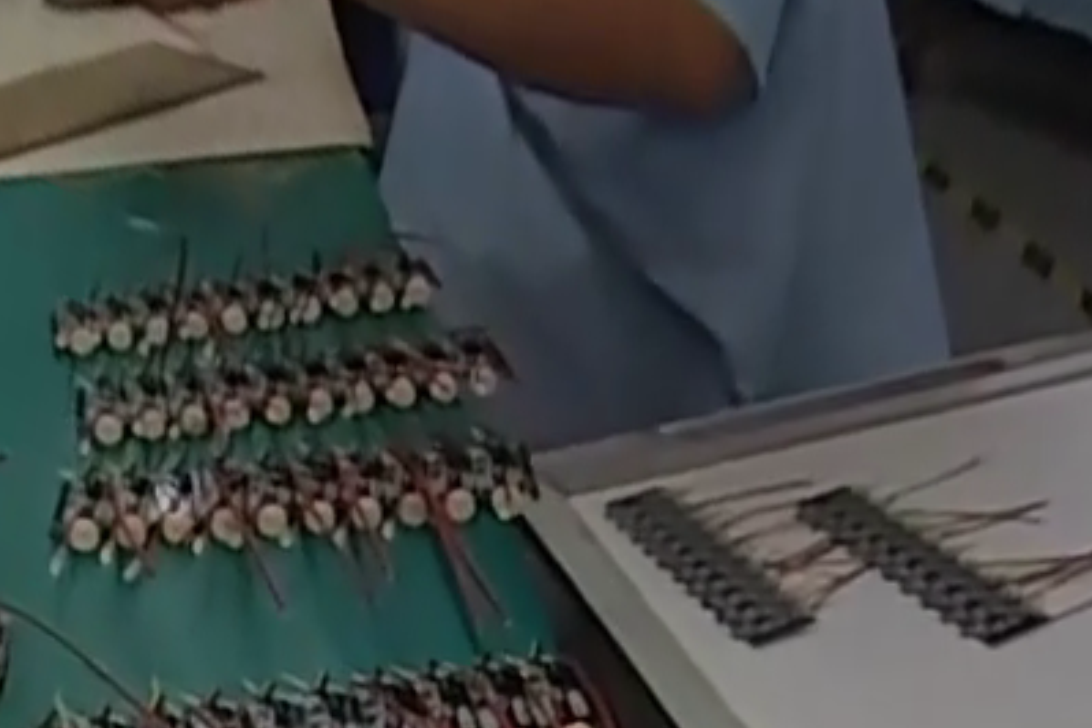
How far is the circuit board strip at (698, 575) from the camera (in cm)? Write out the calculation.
Opposite edges: (626, 495), (786, 636)
Physical size ≈ 12.7 cm
Size in the image = √((786 - 626)² + (636 - 495)²) = 213 px
Focal length ≈ 1650 px
Depth = focal length × physical size / size in the image = 1650 × 12.7 / 213 = 98.4 cm
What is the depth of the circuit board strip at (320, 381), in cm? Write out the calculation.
Opposite edges: (75, 420), (507, 362)
Physical size ≈ 16.9 cm
Size in the image = √((507 - 75)² + (420 - 362)²) = 436 px
Depth = focal length × physical size / size in the image = 1650 × 16.9 / 436 = 64.0 cm
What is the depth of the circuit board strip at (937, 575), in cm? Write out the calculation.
Opposite edges: (809, 497), (1023, 633)
Physical size ≈ 15.0 cm
Size in the image = √((1023 - 809)² + (633 - 497)²) = 254 px
Depth = focal length × physical size / size in the image = 1650 × 15.0 / 254 = 97.4 cm
